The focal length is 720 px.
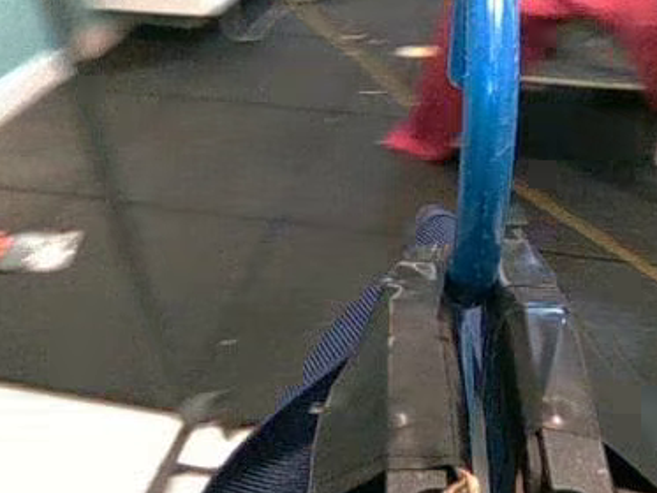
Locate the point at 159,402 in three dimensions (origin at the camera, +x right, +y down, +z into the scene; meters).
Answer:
(-0.238, 0.219, 1.063)

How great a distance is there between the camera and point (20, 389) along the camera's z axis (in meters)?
1.100

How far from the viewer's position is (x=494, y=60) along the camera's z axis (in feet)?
0.237

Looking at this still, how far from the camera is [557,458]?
0.064m

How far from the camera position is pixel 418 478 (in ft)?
0.205

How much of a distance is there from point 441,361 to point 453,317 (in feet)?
0.036

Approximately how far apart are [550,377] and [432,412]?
0.043 feet

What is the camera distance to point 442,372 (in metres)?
0.071

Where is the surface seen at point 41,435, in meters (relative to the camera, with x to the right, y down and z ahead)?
(-0.391, 0.256, 1.038)

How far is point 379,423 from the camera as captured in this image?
6.7 centimetres

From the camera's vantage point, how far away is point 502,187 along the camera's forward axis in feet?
0.253

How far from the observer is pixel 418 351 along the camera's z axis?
7.4cm
